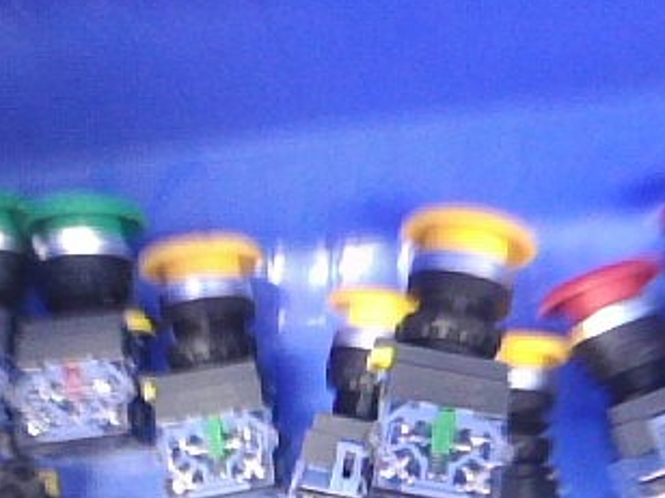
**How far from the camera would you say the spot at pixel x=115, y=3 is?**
about 11.5 inches

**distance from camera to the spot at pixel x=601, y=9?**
about 12.0 inches

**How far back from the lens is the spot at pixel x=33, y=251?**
about 13.4 inches

